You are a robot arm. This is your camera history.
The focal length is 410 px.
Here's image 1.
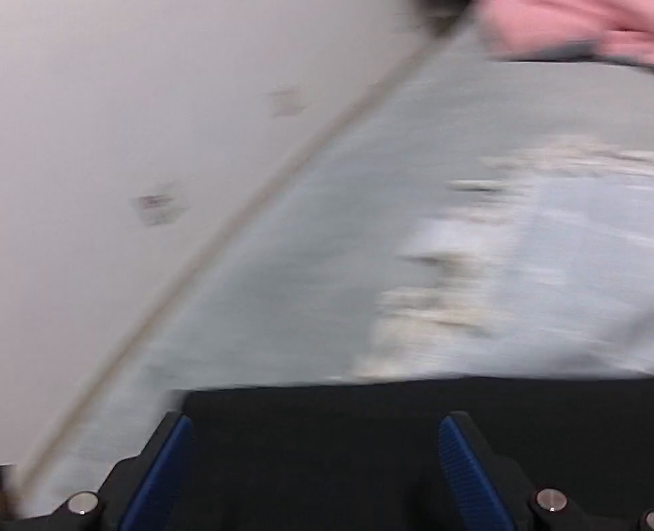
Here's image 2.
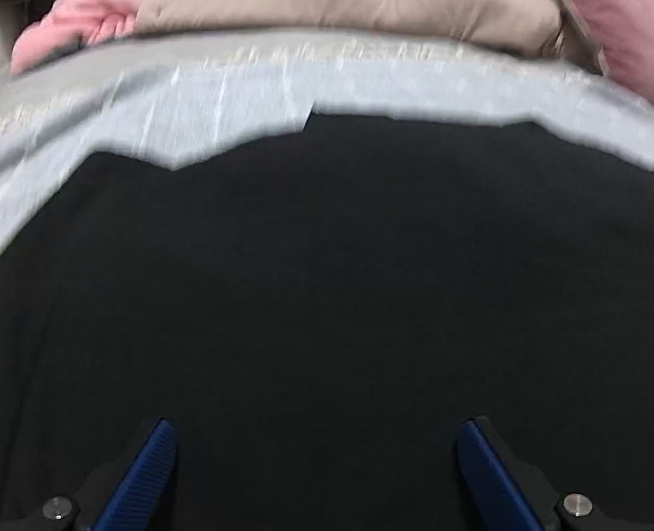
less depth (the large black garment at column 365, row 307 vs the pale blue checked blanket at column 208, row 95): The large black garment
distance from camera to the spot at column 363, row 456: 104 mm
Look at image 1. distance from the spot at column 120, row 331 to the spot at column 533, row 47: 996 mm
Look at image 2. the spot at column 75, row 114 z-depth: 341 mm
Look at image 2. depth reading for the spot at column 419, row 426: 111 mm
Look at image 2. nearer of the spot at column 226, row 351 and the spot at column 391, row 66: The spot at column 226, row 351
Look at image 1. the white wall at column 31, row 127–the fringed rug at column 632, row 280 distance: 991 mm
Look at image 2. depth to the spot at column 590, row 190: 202 mm
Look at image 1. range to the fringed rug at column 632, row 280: 184 mm
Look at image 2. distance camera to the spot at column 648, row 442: 101 mm
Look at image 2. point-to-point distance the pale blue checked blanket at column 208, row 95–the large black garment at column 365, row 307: 316 mm
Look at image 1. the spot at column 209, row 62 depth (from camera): 956 mm
